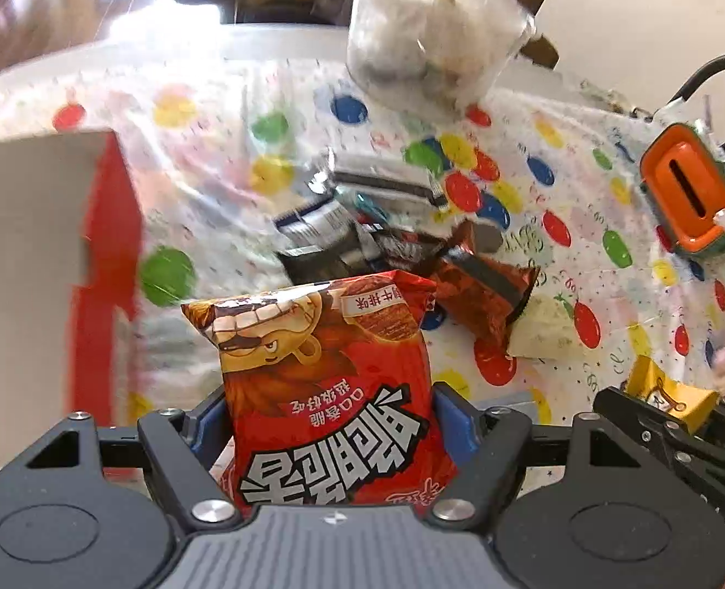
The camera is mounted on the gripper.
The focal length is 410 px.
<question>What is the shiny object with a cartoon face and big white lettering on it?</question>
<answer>It is a packaged snack in a red wrapper.</answer>
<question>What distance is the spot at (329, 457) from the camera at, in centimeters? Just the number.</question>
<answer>12.0</answer>
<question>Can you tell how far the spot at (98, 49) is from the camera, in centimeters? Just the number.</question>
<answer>38.9</answer>
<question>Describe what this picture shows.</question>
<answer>A black gripper is at a red snack packet with a cartoon face, above a table with a colourful spotted covering, where other small packets, a clear plastic bag and a red-edged box also sit.</answer>
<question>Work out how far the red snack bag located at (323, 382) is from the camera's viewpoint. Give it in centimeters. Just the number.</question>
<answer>12.6</answer>
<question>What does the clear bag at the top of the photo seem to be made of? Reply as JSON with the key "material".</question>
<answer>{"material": "plastic"}</answer>
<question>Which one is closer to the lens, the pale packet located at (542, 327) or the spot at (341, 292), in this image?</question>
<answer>spot at (341, 292)</answer>
